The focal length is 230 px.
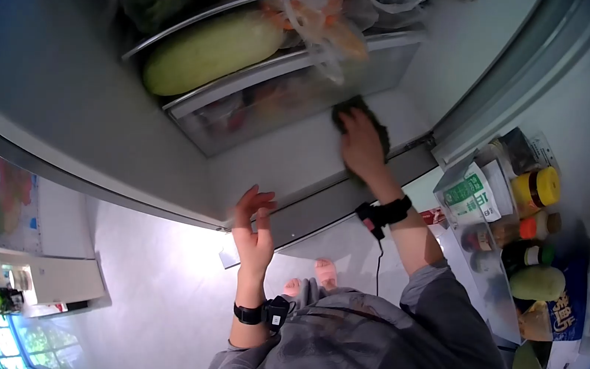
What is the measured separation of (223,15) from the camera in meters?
0.18

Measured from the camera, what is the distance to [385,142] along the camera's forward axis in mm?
421

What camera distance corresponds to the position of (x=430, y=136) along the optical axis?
18.41 inches

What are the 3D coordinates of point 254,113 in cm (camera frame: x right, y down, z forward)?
(-7.3, -12.7, 39.4)

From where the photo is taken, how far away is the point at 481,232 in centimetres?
27.9

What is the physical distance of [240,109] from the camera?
37.2 centimetres

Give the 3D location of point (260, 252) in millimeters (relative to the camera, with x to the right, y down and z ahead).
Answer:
(-50, 99, 320)

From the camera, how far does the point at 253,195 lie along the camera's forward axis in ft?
1.05

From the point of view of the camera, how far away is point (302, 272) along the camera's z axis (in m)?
1.25

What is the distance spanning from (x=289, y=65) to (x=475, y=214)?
0.36 metres

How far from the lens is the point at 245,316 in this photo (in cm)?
33.1

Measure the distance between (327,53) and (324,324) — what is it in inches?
15.75

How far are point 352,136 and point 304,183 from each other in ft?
0.41

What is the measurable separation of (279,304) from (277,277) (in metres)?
0.95

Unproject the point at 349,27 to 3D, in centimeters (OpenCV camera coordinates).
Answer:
(5.6, -15.9, 18.9)

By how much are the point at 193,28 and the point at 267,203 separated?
0.856ft

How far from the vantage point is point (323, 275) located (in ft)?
3.87
